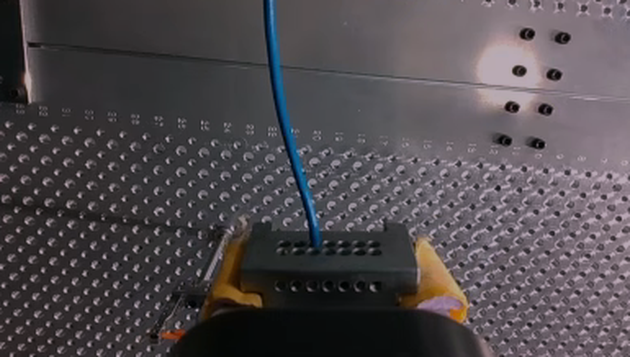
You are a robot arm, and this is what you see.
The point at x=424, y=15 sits 410 millimetres from the camera.
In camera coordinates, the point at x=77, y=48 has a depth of 423 millimetres.
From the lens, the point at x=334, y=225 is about 467 millimetres away.
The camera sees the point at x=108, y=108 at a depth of 435 millimetres.
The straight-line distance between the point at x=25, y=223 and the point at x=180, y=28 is 236 millimetres.
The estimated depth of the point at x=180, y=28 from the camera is 415 millimetres.
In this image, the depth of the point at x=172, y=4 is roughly 409 millimetres.
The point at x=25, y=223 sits 466 millimetres from the camera.
